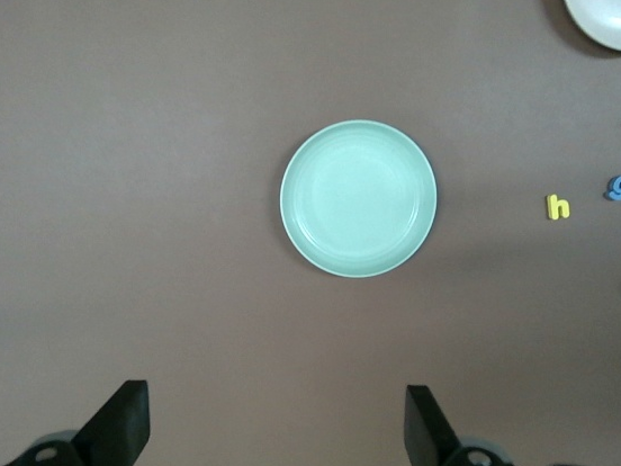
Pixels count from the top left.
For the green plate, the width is 19.8 cm.
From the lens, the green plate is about 57.5 cm away.
